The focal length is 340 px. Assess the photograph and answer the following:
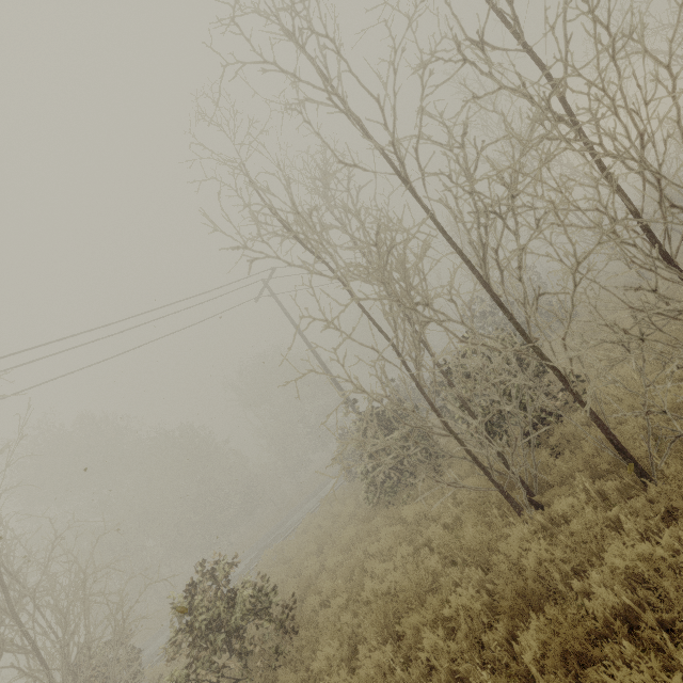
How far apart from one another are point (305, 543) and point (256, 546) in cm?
928

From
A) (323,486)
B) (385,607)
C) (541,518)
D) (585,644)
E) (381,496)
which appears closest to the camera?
(585,644)

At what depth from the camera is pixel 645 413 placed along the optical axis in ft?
13.2

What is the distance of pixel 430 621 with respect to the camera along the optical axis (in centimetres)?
508

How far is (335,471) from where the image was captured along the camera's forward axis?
30.9 meters

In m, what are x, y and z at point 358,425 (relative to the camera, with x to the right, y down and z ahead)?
(0.63, 3.19, 13.00)

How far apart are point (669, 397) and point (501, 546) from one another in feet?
13.0

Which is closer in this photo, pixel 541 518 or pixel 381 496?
pixel 541 518

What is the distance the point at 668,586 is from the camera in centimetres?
342

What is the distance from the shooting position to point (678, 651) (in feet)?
9.57

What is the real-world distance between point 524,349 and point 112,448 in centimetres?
3361

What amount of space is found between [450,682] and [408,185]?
7.07 m

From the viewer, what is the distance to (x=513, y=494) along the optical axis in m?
6.99

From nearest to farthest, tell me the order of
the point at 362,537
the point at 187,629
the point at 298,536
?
the point at 187,629 → the point at 362,537 → the point at 298,536

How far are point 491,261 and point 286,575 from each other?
58.1 ft

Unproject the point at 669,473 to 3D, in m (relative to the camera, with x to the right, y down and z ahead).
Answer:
(4.28, 1.72, 4.45)

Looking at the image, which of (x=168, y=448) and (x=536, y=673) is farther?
(x=168, y=448)

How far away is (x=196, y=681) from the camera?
6941mm

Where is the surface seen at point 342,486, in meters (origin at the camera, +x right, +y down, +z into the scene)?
(0.03, 8.93, 21.09)

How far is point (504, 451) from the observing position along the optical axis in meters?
5.45

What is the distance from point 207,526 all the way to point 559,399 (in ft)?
102

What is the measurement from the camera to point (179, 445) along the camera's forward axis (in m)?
33.1

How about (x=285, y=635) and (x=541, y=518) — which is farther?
(x=285, y=635)
